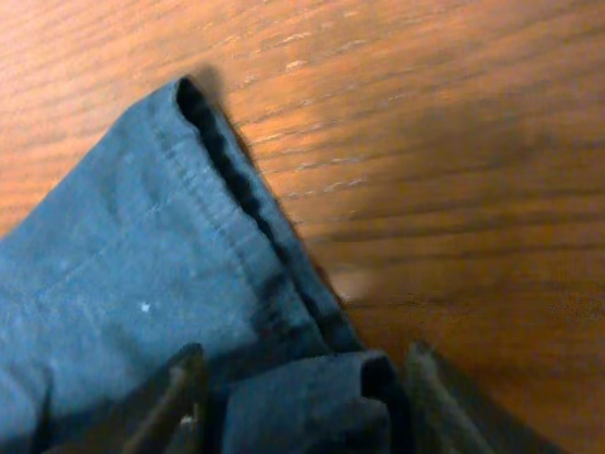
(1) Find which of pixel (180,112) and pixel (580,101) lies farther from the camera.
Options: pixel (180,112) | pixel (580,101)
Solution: pixel (180,112)
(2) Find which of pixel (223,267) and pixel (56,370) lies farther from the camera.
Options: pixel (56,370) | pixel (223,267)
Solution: pixel (56,370)
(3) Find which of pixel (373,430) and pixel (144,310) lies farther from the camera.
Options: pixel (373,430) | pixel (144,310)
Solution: pixel (144,310)
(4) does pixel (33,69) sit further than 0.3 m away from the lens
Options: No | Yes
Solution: No
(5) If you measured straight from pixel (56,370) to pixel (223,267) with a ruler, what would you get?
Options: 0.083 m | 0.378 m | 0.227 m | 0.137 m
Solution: 0.083 m
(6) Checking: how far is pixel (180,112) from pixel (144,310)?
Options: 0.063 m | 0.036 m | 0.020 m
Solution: 0.063 m
